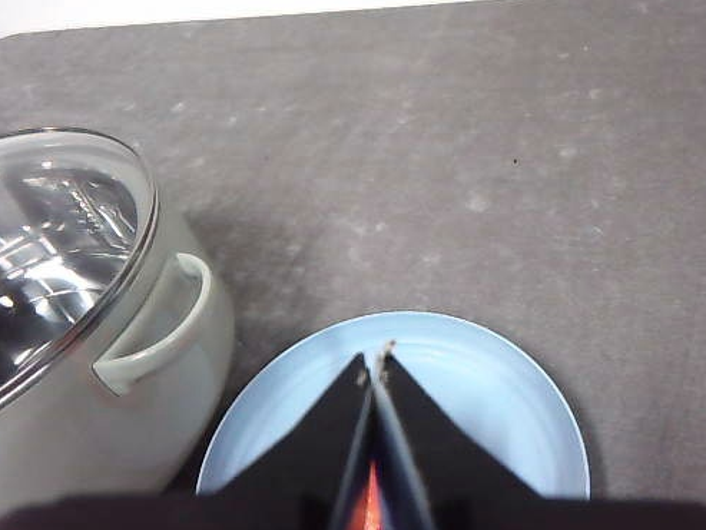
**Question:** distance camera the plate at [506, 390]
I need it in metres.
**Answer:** 0.365 metres

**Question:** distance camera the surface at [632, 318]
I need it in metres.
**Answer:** 0.386 metres

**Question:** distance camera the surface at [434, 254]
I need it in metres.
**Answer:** 0.460 metres

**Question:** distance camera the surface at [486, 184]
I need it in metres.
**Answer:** 0.500 metres

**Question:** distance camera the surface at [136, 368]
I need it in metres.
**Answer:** 0.294 metres

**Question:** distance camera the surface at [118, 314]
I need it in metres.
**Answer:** 0.302 metres

